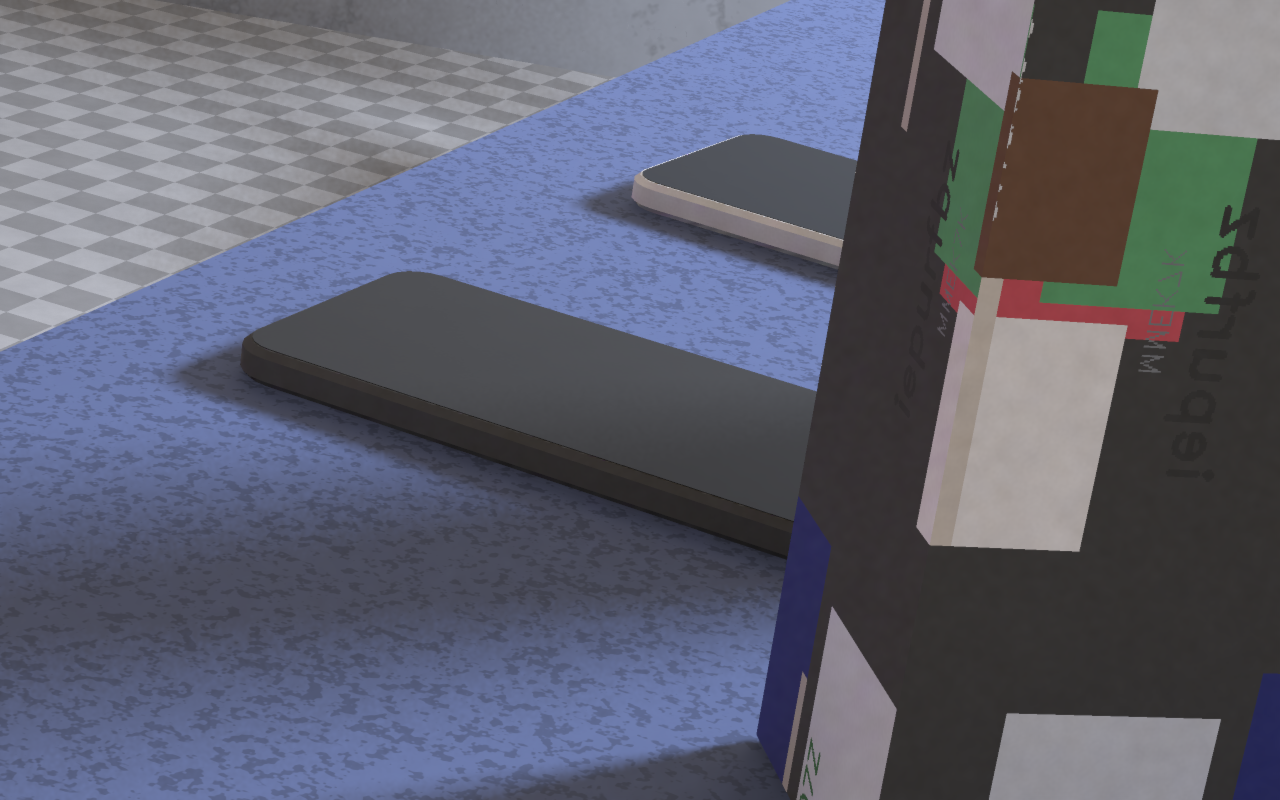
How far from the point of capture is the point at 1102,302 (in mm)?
422

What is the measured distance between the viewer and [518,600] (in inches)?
21.58

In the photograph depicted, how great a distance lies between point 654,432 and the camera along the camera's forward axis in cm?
61.5

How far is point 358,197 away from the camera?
2.508 feet

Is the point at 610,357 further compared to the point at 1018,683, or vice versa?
the point at 610,357

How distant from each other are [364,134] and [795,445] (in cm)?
265.6

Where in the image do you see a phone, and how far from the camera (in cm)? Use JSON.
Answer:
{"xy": [553, 400], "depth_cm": 62.4}

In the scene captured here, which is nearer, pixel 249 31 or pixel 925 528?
pixel 925 528

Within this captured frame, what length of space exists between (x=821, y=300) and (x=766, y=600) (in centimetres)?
18.8

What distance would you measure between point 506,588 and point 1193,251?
176 millimetres

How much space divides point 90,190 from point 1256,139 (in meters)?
2.584

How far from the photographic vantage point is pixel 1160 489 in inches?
17.18

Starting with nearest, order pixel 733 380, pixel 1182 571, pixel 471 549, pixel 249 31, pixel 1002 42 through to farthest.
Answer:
pixel 1002 42 < pixel 1182 571 < pixel 471 549 < pixel 733 380 < pixel 249 31

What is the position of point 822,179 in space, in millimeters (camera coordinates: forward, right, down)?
(812, 50, -61)

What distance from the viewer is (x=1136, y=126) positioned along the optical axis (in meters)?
0.413

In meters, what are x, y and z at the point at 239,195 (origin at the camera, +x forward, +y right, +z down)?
(2.972, -0.404, -0.206)

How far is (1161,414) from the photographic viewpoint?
431mm

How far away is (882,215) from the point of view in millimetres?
459
